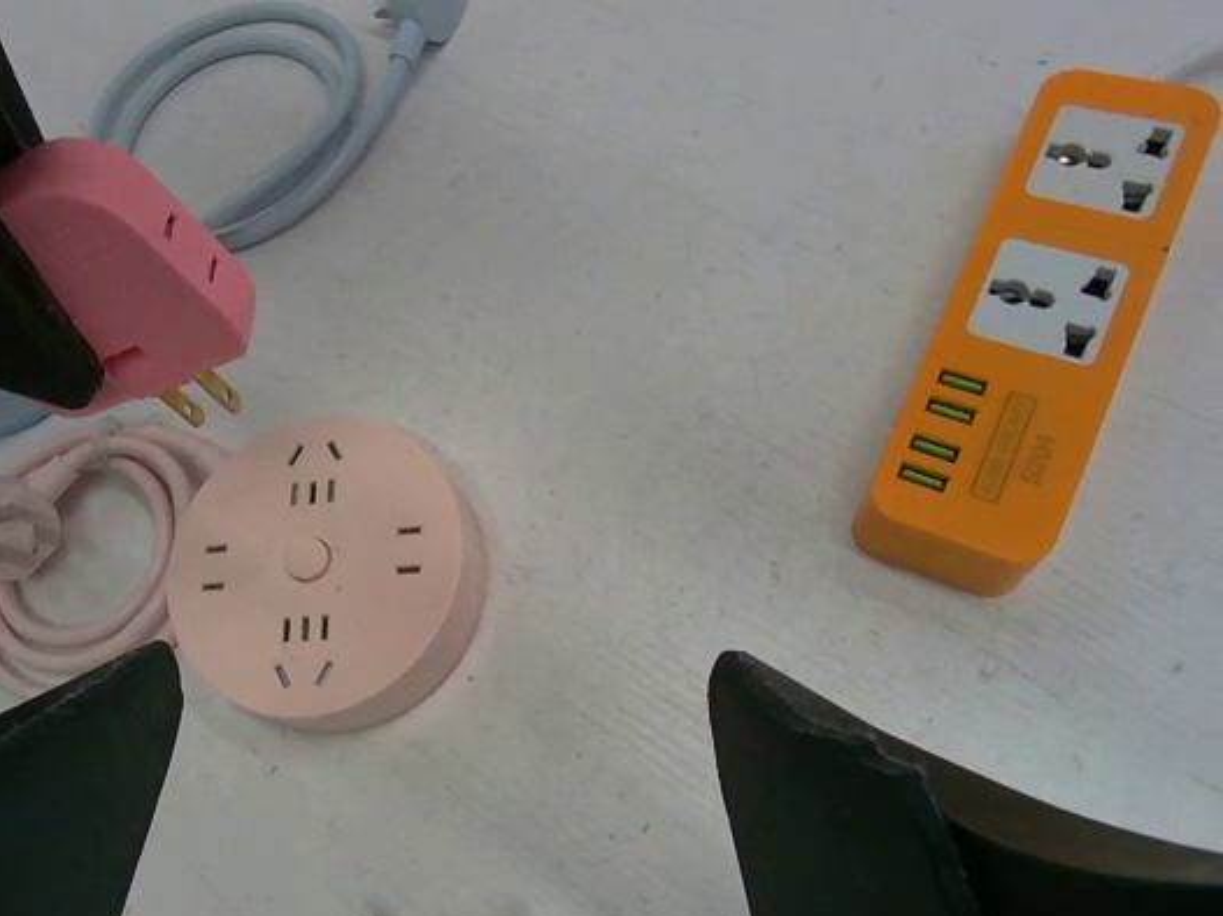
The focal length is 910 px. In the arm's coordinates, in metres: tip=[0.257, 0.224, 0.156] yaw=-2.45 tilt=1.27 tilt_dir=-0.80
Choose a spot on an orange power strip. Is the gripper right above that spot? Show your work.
Orange power strip: pixel (977, 477)
Spot straight below the gripper: (569, 788)
Gap right in the picture ≈ 0.119 m
Gap up in the picture ≈ 0.076 m
Picture right, in the arm's axes = (cos(yaw), sin(yaw)) = (cos(-2.45), sin(-2.45)) = (-0.770, -0.638)
Picture up, in the arm's axes = (-sin(yaw), cos(yaw)) = (0.638, -0.770)
Move = gap right · picture right + gap up · picture up = 0.119 · (-0.770, -0.638) + 0.076 · (0.638, -0.770) = (-0.043, -0.134) m
New position = tip + move = (0.257, 0.224) + (-0.043, -0.134) = (0.214, 0.090) m
Distance to move = √((-0.043)² + (-0.134)²) = 0.141 m
Lined up (within 0.02 m)? 0.141 ≥ 0.02, so no
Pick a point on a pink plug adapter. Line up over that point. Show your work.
Pink plug adapter: pixel (145, 280)
Spot straight below the gripper: (569, 788)
Gap right in the picture ≈ -0.063 m
Gap up in the picture ≈ 0.084 m
Picture right, in the arm's axes = (cos(yaw), sin(yaw)) = (cos(-2.45), sin(-2.45)) = (-0.770, -0.638)
Picture up, in the arm's axes = (-sin(yaw), cos(yaw)) = (0.638, -0.770)
Move = gap right · picture right + gap up · picture up = -0.063 · (-0.770, -0.638) + 0.084 · (0.638, -0.770) = (0.102, -0.024) m
New position = tip + move = (0.257, 0.224) + (0.102, -0.024) = (0.359, 0.200) m
Distance to move = √(0.102² + (-0.024)²) = 0.105 m
Already lined up (within 0.02 m)? 0.105 ≥ 0.02, so no
